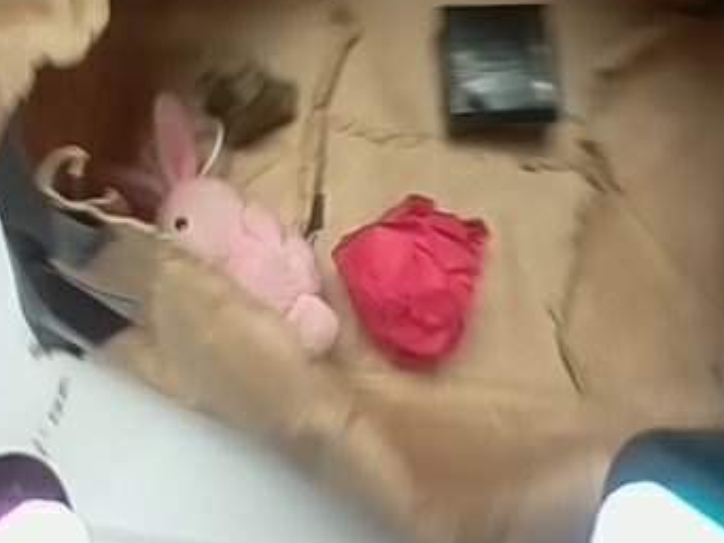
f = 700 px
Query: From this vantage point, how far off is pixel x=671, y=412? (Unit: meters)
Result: It's about 0.252 meters away.
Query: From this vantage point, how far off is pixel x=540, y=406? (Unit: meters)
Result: It's about 0.256 meters away.
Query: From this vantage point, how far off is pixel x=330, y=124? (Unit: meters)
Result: It's about 0.270 meters away.
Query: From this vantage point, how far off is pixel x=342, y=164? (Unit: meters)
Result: It's about 0.268 meters away.
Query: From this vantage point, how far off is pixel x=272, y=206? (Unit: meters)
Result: It's about 0.263 meters away.
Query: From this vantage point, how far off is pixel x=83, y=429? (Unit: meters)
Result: It's about 0.252 meters away.
